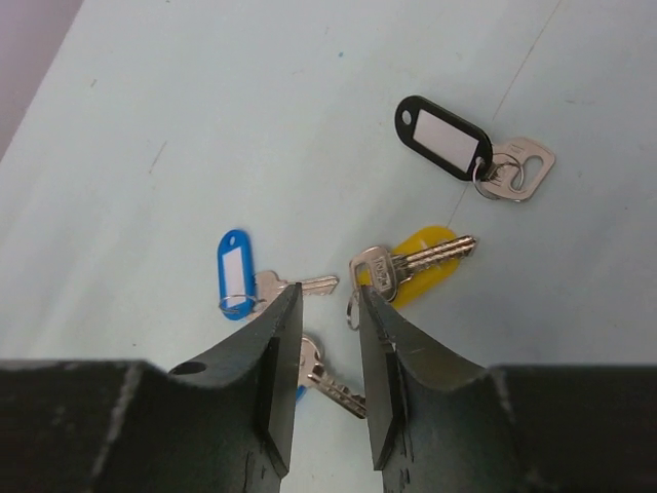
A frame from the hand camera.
Someone behind the camera is looking at the yellow-tagged key at (432, 235). Which way should they turn their head to see the blue-tagged key at (233, 252), left or right? left
Suppose a robot must pull the yellow-tagged key at (432, 235), not push it, so it lines up with the image centre. Which side of the yellow-tagged key at (432, 235) should the gripper hold, left or right? left
